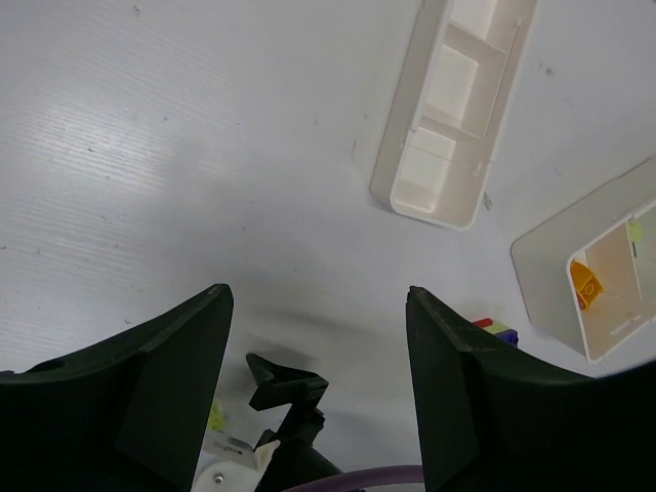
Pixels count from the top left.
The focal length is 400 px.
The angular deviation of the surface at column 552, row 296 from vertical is 7 deg.
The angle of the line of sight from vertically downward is 23 deg.
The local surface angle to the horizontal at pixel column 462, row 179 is 87 deg.
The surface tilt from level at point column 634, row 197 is 84 deg.
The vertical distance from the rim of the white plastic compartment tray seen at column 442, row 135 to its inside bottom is 5.6cm.
